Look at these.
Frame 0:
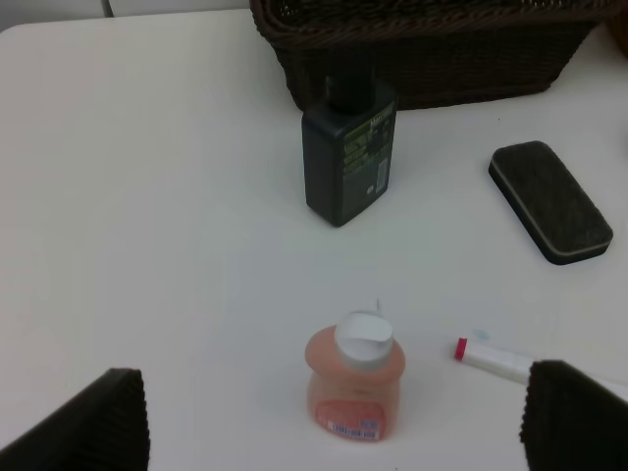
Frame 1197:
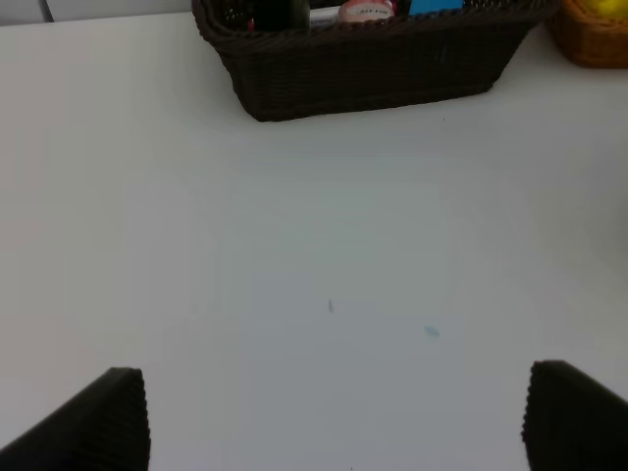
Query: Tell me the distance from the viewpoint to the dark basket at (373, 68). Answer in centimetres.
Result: 48.5 cm.
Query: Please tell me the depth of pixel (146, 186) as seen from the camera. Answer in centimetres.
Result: 47.1 cm.
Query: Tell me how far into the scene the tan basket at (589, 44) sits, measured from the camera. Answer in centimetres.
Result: 53.7 cm.
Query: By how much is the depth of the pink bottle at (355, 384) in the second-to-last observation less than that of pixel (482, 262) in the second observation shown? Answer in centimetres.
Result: 13.1 cm.
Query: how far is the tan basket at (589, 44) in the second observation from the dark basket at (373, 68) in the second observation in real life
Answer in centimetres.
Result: 20.7 cm.
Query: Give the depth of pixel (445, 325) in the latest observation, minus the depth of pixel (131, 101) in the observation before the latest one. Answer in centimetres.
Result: -13.7 cm.
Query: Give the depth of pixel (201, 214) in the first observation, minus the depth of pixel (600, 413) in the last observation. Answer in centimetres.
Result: 36.0 cm.
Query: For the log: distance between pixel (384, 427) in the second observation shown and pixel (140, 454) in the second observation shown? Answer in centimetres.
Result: 26.0 cm.
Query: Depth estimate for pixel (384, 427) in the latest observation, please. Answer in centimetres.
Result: 35.7 cm.
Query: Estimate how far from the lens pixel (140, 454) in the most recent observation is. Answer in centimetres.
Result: 11.8 cm.
